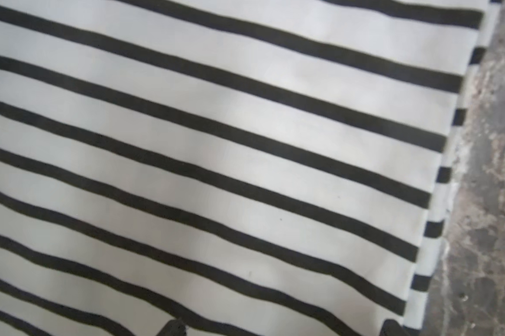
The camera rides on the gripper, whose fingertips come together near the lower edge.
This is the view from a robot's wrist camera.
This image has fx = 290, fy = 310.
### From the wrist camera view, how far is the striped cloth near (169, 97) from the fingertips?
93 millimetres.

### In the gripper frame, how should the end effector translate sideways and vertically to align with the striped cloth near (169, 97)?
Left: 46 millimetres, up: 59 millimetres.

